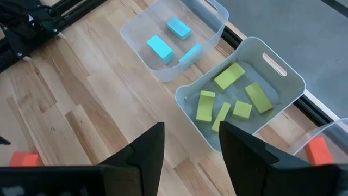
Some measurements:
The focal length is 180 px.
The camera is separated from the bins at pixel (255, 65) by 374 millimetres.
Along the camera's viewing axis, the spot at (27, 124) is 410 millimetres out.
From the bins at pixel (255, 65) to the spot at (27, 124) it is 539 millimetres.
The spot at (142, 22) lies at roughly 416 millimetres from the camera.
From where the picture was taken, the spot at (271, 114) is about 342 millimetres away.
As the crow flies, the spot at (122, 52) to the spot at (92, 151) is 244 millimetres.
